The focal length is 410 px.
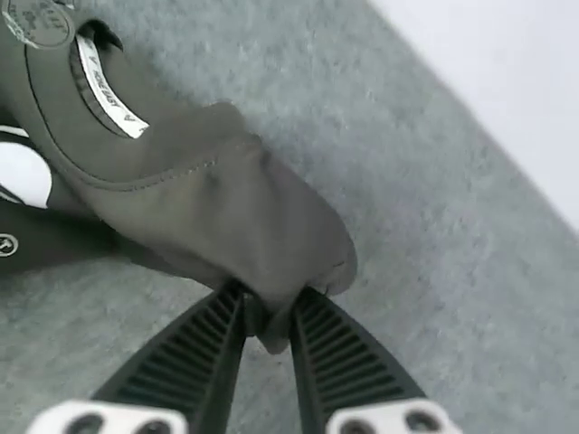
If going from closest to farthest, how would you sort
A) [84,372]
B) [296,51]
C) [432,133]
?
[84,372]
[296,51]
[432,133]

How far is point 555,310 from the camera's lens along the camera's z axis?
0.379 meters

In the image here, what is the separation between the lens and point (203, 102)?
26.2cm

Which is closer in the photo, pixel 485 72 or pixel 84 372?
pixel 84 372

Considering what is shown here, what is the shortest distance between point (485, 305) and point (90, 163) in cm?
31.8

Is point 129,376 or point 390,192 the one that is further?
point 390,192

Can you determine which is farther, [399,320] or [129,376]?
[399,320]

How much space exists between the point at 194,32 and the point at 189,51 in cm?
1.3

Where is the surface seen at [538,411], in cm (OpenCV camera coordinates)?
(21.7, 17.6, 36.9)

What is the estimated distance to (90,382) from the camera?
0.776 feet

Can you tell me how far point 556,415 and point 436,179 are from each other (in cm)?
25.5

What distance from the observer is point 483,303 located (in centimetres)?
34.7

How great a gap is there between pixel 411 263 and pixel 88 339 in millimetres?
228

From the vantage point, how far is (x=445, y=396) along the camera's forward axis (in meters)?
0.330

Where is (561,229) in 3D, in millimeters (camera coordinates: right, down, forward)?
(247, 11, 385)

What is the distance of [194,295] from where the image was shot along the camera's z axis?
10.18 inches

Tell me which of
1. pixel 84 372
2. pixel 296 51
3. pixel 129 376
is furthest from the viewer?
pixel 296 51

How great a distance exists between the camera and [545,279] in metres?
0.375

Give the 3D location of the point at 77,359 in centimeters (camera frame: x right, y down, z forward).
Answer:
(-12.6, 8.1, 23.4)

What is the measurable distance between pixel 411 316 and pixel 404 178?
0.108 meters

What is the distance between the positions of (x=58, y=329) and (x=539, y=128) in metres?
0.364

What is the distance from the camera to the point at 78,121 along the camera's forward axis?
0.551ft

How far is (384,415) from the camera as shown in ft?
0.247
